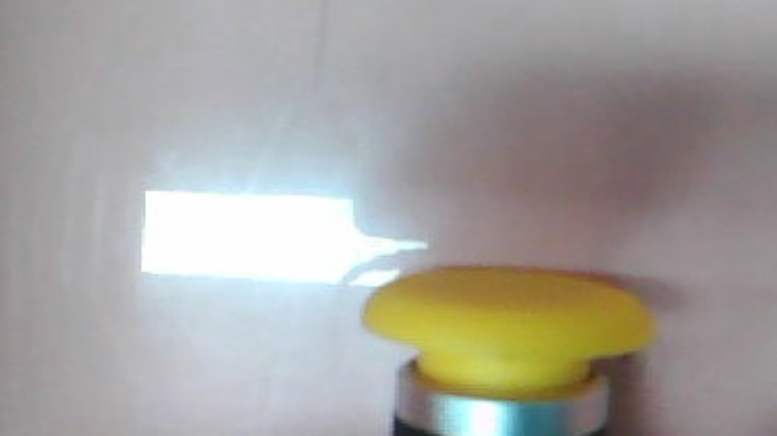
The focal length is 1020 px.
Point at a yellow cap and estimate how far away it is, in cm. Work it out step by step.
Position in the image: (497, 333)
Opposite edges: (370, 328), (650, 338)
Span in pixels = sqrt((650 - 370)^2 + (338 - 328)^2) = 280 px
Actual span: about 3.6 cm
Distance = focal length * actual span / span in pixels = 1020 * 3.6 / 280 = 13.1 cm
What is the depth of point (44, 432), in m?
0.158
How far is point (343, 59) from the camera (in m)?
0.153
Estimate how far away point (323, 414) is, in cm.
15.9
